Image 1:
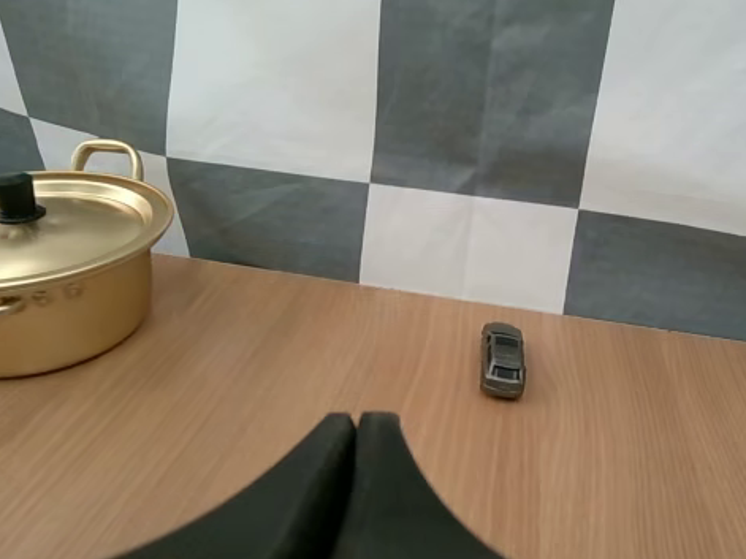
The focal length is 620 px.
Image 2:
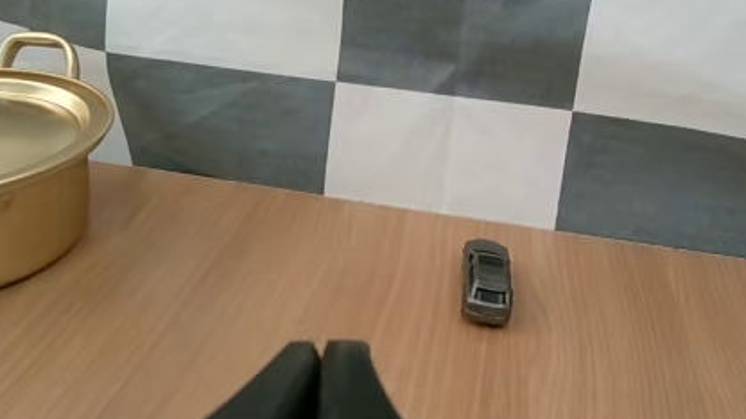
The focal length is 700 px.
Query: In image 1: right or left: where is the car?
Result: Right.
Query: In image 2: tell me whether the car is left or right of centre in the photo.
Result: Right.
